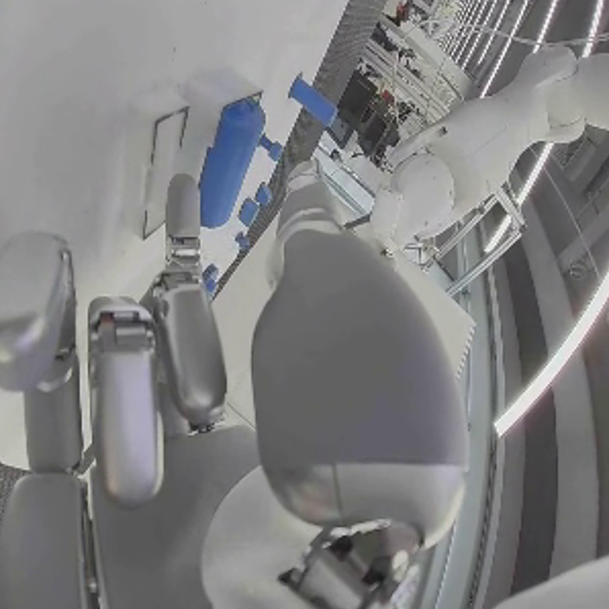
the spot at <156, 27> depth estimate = 6 centimeters
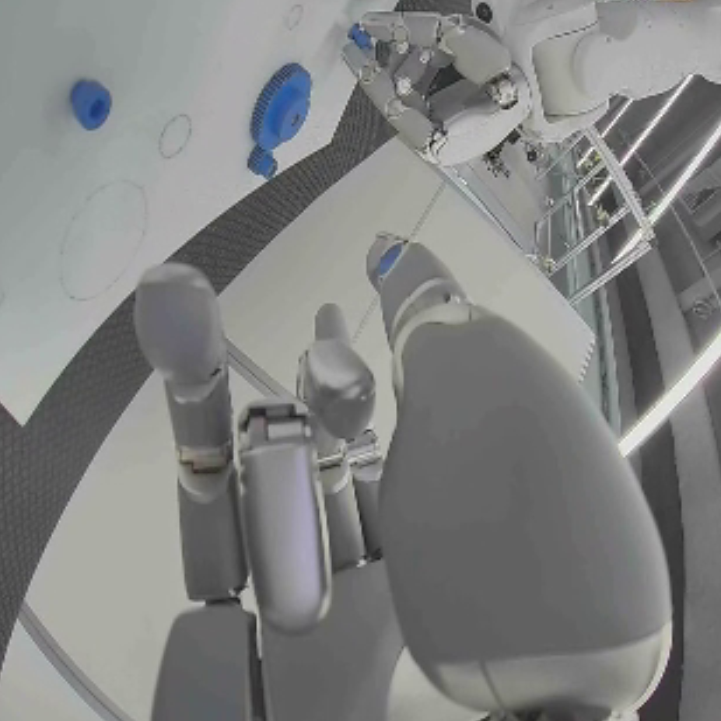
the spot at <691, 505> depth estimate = 92 centimeters
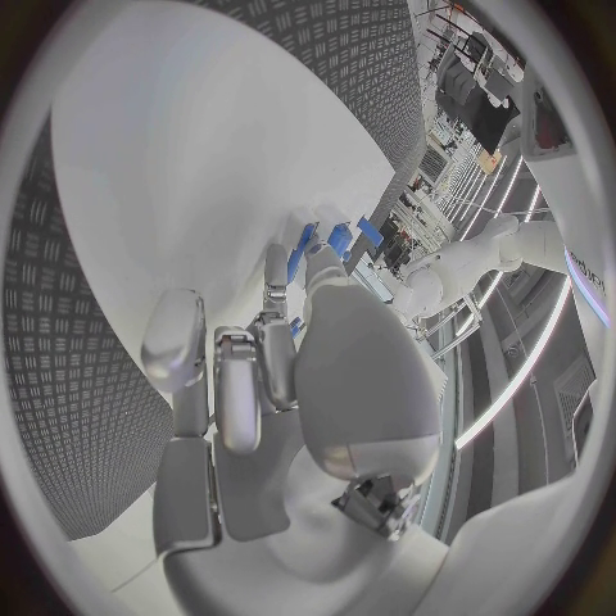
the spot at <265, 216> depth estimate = 9 centimeters
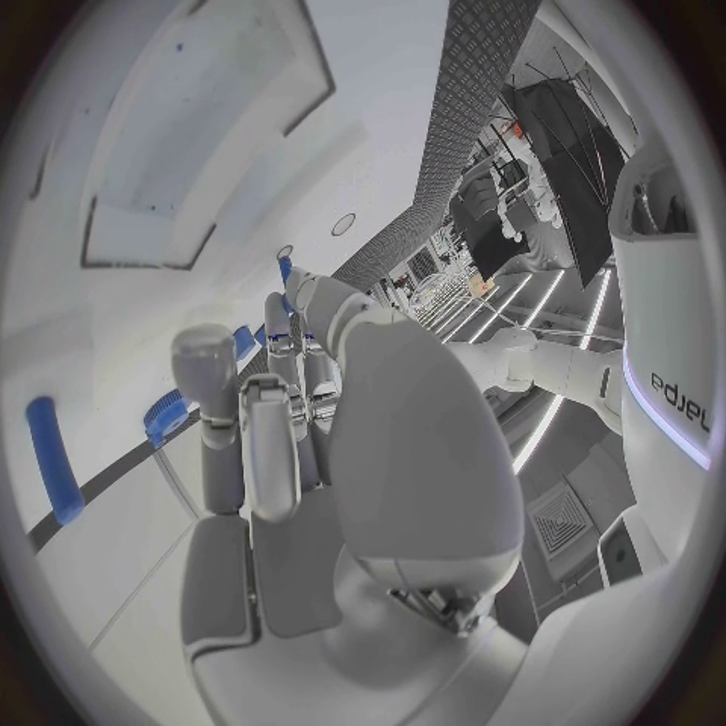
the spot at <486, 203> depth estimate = 131 centimeters
